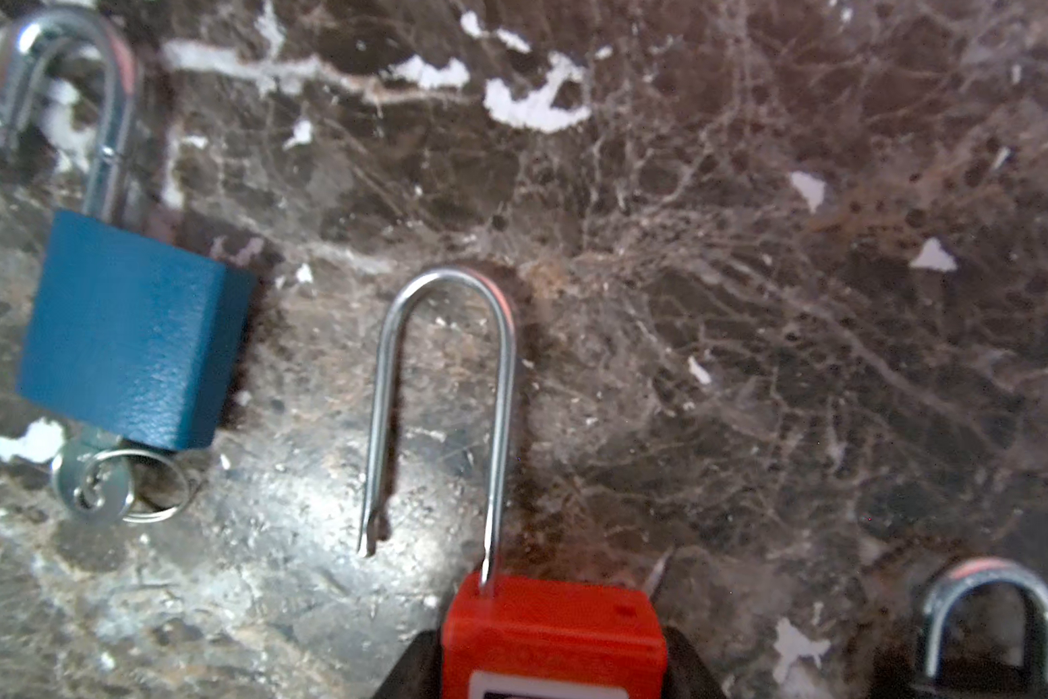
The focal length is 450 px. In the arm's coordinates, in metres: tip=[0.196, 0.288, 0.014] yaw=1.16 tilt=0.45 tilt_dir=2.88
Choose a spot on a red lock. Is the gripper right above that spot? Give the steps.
Red lock: at (554, 619)
Going straight down, the gripper lands at: (538, 654)
Gap right in the image ≈ 0.004 m
Gap up in the image ≈ 0.014 m
Image right, in the arm's axes = (cos(yaw), sin(yaw)) = (cos(1.16), sin(1.16)) = (0.399, 0.917)
Image up, in the arm's axes = (-sin(yaw), cos(yaw)) = (-0.917, 0.399)
Move = gap right × image right + gap up × image up = 0.004 × (0.399, 0.917) + 0.014 × (-0.917, 0.399) = (-0.011, 0.009) m
Goal = tip + move = (0.196, 0.288) + (-0.011, 0.009) = (0.185, 0.297) m
Length of the move = √((-0.011)² + 0.009²) = 0.014 m
Lined up (within 0.02 m)? 0.014 < 0.02, so yes
